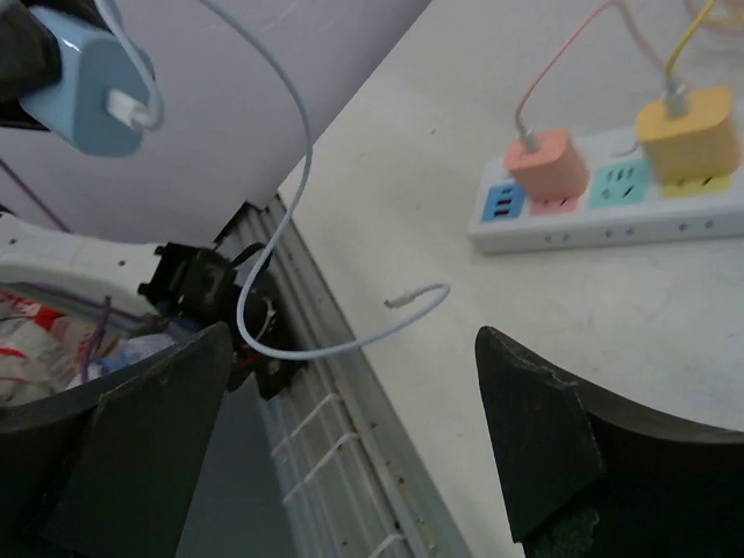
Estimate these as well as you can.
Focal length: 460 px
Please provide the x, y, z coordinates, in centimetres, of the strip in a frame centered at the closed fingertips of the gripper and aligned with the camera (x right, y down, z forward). (15.6, -6.2, 14.2)
